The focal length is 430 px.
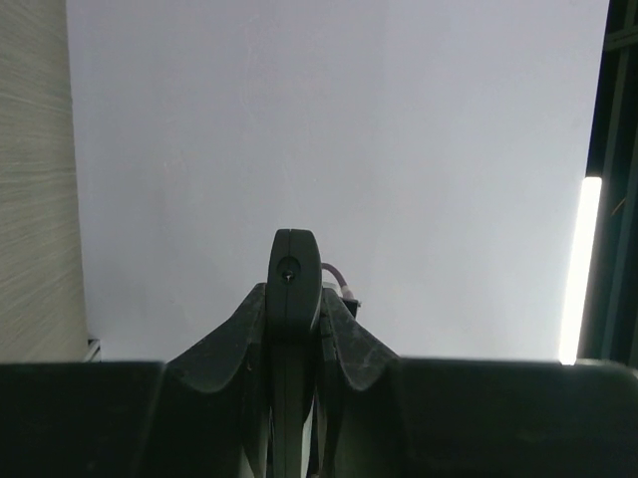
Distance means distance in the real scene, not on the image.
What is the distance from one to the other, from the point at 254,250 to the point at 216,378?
691 millimetres

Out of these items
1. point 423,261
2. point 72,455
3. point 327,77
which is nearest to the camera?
point 72,455

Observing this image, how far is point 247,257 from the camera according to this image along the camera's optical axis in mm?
751

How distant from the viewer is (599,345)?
87.97 inches

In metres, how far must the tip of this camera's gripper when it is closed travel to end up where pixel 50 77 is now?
0.58

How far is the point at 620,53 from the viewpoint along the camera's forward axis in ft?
7.27

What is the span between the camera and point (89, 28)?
0.63m

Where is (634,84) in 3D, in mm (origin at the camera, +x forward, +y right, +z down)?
(2195, 1565, -770)

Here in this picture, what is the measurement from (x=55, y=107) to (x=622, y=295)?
7.827 feet

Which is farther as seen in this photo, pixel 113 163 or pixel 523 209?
pixel 523 209

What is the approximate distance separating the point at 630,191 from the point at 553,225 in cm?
156.6

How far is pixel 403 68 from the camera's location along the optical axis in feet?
2.46

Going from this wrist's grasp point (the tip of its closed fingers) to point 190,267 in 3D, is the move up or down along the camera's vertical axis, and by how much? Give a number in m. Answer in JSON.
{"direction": "down", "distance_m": 0.030}

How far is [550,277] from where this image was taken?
0.90 metres

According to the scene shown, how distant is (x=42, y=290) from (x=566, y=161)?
919mm

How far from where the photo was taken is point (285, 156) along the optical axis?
734 millimetres

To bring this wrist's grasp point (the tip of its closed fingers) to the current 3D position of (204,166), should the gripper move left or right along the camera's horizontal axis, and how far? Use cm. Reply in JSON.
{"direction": "left", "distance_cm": 18.0}

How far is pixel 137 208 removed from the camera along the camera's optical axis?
0.69 metres

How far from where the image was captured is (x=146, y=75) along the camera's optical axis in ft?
2.16

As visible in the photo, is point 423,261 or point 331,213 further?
point 423,261

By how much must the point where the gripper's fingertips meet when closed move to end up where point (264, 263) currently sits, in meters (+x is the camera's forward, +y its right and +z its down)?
(0.611, -0.087, 0.024)

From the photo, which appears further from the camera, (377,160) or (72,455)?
(377,160)

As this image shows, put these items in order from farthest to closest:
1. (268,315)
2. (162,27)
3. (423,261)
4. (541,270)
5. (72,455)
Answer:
(541,270) → (423,261) → (162,27) → (268,315) → (72,455)

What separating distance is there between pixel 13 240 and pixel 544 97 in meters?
0.88

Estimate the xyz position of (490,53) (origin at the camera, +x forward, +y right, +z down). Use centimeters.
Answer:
(77.7, 30.5, -33.1)

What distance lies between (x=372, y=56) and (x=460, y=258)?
1.336ft

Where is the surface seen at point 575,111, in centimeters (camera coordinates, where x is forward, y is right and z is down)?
(83.8, 48.8, -24.4)
